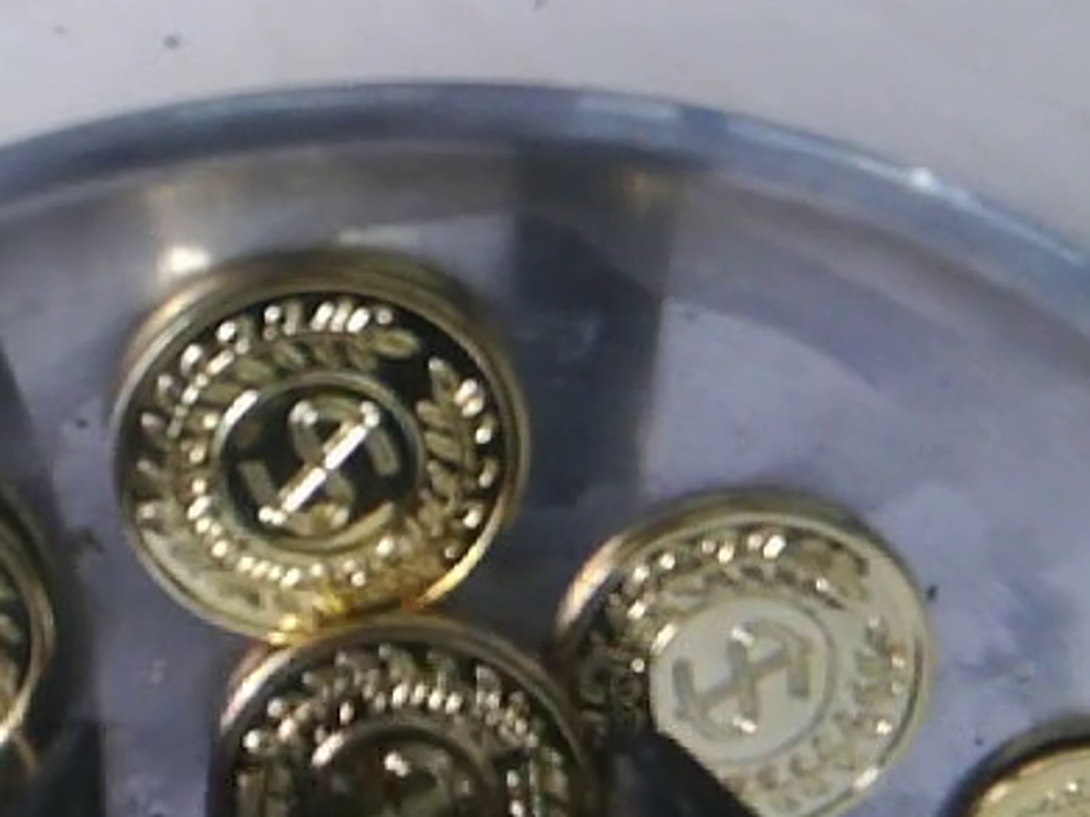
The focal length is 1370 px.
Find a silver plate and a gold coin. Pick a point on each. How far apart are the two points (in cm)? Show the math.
Silver plate: pixel (731, 299), depth ~ 11.3 cm
Gold coin: pixel (321, 441), depth ~ 11.3 cm
Difference across the image ~ 3.6 cm
Depth difference = 11.3 - 11.3 = 0.0 cm
Straight-line distance = sqrt(difference across the image**2 + depth difference**2) = sqrt(3.6**2 + 0.0**2) = 3.6 cm
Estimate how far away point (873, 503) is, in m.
0.12
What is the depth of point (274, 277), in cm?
10.9
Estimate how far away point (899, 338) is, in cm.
11.4
